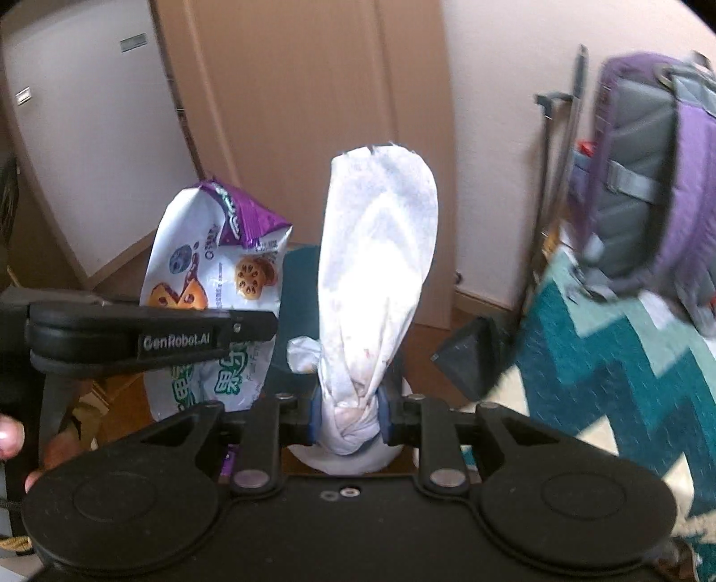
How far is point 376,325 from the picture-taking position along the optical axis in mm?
122

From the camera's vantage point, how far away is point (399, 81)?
1.837ft

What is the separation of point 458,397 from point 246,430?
2.671 feet

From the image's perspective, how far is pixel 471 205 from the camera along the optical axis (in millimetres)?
776

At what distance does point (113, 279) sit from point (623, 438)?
225.2 centimetres

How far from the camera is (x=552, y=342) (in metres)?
0.403

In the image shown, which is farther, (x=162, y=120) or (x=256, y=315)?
(x=162, y=120)

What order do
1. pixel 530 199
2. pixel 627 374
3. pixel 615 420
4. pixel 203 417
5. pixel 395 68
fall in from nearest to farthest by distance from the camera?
pixel 203 417 < pixel 615 420 < pixel 627 374 < pixel 395 68 < pixel 530 199

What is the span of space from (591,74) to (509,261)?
1.718 ft

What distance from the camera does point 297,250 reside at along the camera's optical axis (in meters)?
0.554

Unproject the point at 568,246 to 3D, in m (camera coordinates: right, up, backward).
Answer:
(0.423, 0.109, -0.544)

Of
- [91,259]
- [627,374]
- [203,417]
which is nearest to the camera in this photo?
[203,417]

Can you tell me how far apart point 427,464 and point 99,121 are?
2.161 metres

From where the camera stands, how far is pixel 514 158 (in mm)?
624

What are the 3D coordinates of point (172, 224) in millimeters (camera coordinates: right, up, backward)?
(-89, 39, -147)

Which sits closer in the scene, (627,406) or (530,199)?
(627,406)

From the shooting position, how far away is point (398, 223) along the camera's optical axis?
4.93 inches

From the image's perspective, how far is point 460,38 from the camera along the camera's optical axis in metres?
0.502

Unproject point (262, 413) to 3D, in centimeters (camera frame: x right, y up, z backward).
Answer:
(-2.4, -2.9, -8.3)

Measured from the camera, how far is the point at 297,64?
0.609m

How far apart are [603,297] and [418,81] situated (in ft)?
1.713

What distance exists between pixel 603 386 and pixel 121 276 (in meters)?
2.149

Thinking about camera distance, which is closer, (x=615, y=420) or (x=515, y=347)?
(x=615, y=420)
